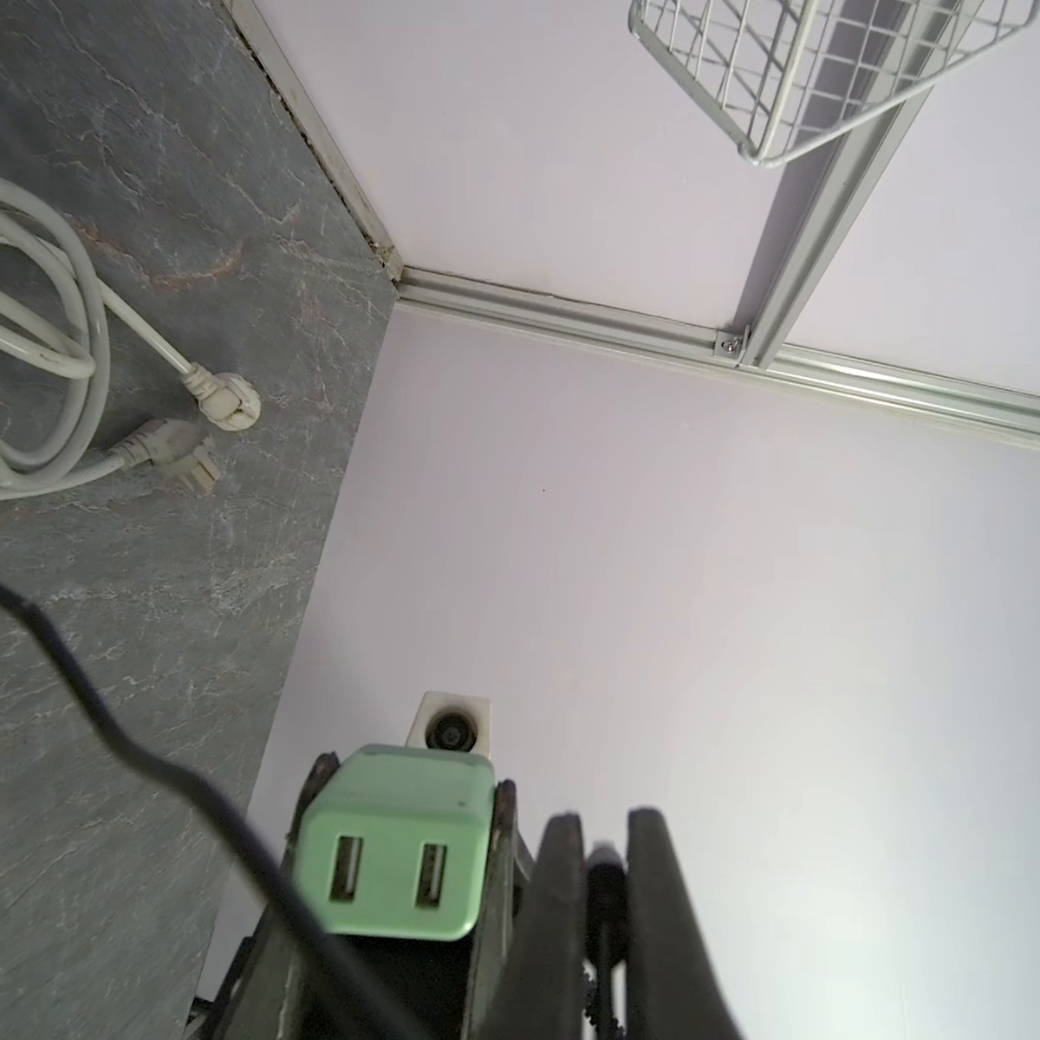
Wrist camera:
[request] What is the depth value of the green adapter in centimetres? Tell me briefly.
[reply] Approximately 12.3 centimeters.
[request] will need to grip the green adapter, how wide is it
Report lengths in centimetres. Tell me briefly.
[reply] It's about 3.9 centimeters across.
